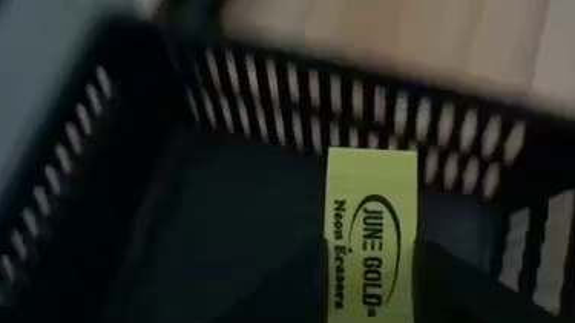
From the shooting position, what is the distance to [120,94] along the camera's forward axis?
0.536ft

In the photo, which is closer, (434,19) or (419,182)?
(419,182)

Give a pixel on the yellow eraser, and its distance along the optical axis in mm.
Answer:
[371, 261], 100 mm

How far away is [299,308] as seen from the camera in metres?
0.072

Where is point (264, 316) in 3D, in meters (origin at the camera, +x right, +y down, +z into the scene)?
(-0.003, 0.022, 0.069)

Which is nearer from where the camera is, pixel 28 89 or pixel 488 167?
pixel 488 167

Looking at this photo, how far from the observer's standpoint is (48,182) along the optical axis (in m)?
0.148

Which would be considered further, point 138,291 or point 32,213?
point 138,291

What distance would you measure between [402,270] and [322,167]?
0.085 metres

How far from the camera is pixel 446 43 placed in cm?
19.7

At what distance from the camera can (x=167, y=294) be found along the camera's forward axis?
0.173 m

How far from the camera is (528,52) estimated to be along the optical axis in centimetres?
19.1

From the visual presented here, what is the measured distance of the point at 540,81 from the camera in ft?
0.611

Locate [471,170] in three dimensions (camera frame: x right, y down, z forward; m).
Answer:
(0.059, 0.003, 0.155)

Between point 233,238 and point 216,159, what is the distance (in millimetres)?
30

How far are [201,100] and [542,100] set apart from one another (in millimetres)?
127

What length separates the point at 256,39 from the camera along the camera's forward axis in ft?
0.484

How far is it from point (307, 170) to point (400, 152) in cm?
7.6
